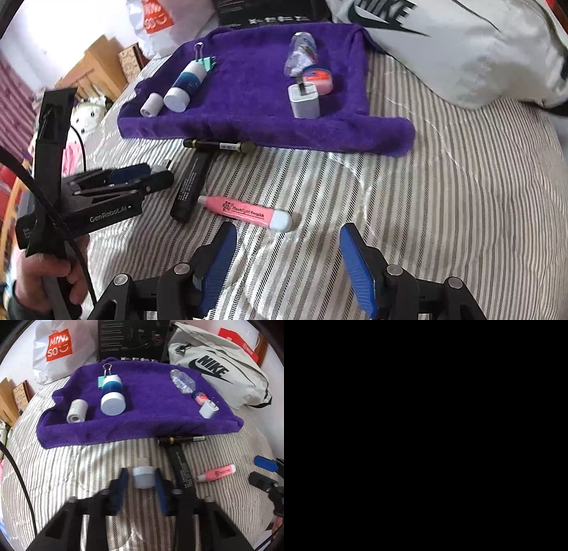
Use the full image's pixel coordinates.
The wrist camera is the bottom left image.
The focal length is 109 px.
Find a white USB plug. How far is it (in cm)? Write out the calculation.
Pixel: (144, 477)
Edge pixels: (132, 473), (154, 473)
Apparent size = 154 − 132 = 22 px
Real size ≈ 2.4 cm
Distance from the camera = focal length × real size ÷ apparent size = 109 × 2.4 ÷ 22 = 11.9 cm
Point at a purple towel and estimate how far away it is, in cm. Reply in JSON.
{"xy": [151, 408], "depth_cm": 17.7}
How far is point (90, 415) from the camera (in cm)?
15.9
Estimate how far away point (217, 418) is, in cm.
18.9
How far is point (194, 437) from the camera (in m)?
0.139
